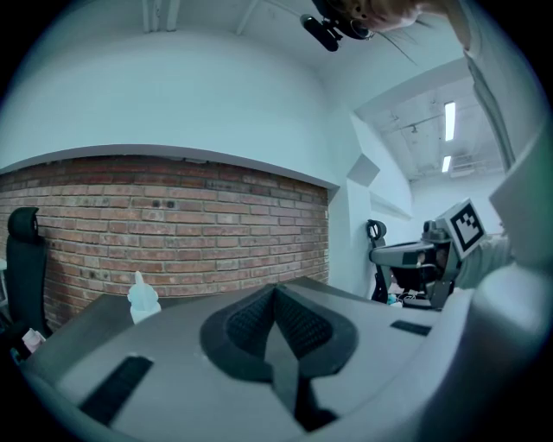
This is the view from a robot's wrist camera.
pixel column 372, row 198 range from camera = 1359 mm.
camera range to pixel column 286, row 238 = 807 mm.
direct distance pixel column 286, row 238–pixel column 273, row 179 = 376 mm.
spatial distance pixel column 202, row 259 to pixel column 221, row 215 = 234 mm.
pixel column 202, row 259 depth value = 561 mm.
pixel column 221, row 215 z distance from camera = 624 mm.
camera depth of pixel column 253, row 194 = 717 mm.
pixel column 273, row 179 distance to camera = 789 mm.
